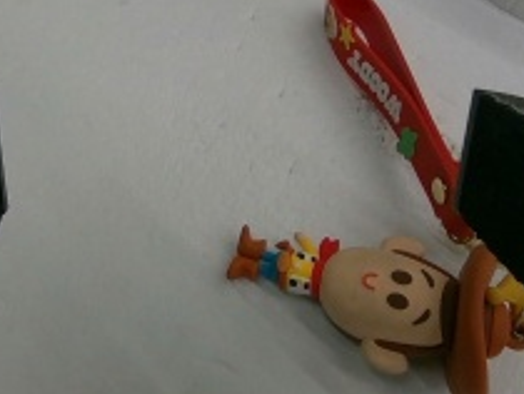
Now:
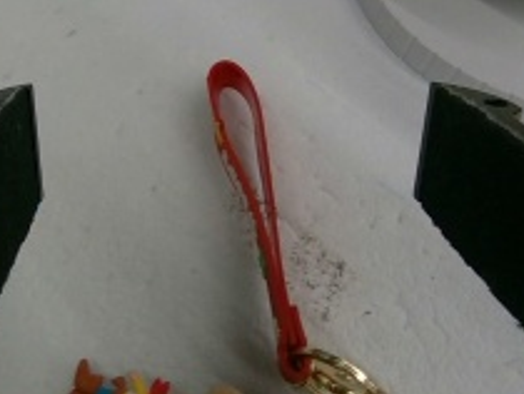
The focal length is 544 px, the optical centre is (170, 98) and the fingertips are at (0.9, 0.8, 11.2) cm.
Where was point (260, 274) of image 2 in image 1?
[402, 162]
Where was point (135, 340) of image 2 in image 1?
[287, 217]
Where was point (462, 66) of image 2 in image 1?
out of view
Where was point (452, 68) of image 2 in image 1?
out of view
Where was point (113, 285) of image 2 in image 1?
[256, 172]
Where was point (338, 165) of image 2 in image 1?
[450, 78]
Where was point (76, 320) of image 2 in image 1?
[224, 200]
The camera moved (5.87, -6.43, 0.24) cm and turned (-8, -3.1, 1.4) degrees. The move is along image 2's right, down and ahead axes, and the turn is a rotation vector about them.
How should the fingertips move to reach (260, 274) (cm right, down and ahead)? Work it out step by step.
In image 1: (402, 162)
Lens distortion: small
Without the rotation = (402, 162) rotated by (8, 3.1, -1.4) degrees = (437, 80)
Disparity in y = 80 - 274 = -194 px
Pixels from centre = 80 - 98 = -18 px
Depth = (focal length × move down - pixels from centre × move ahead) / disparity = (544 × (-6.43) - (-18) × 0.24) / (-194) = (-3497.92 - (-4.32)) / (-194) = -3493.6 / (-194) = 18.0 cm
Right of the camera = (x - centre x) × depth / focal length = (260 - 170) × 18.0 / 544 = 3.0 cm
Down from the camera = (y - centre y) × depth / focal length = (274 - 98) × 18.0 / 544 = 5.8 cm
From the fingertips = (right, down, depth) - fingertips = (3.0, 5.8, 18.0) - (0.9, 0.8, 11.2) = (2.1, 5.0, 6.8) cm
Would the fingertips close on that exact spot? no
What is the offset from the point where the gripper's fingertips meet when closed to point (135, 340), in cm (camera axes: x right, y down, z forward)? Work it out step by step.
In image 1: (287, 217)
Lens distortion: small
Without the rotation = (287, 217) rotated by (8, 3.1, -1.4) degrees = (317, 137)
Disparity in y = 137 - 340 = -203 px
Pixels from centre = 137 - 98 = 39 px
Depth = (focal length × move down - pixels from centre × move ahead) / disparity = (544 × (-6.43) - 39 × 0.24) / (-203) = (-3497.92 - 9.36) / (-203) = -3507.28 / (-203) = 17.3 cm
Right of the camera = (x - centre x) × depth / focal length = (135 - 170) × 17.3 / 544 = -1.1 cm
Down from the camera = (y - centre y) × depth / focal length = (340 - 98) × 17.3 / 544 = 7.7 cm
From the fingertips = (right, down, depth) - fingertips = (-1.1, 7.7, 17.3) - (0.9, 0.8, 11.2) = (-2.0, 6.9, 6.1) cm
Would the fingertips close on that exact spot? no
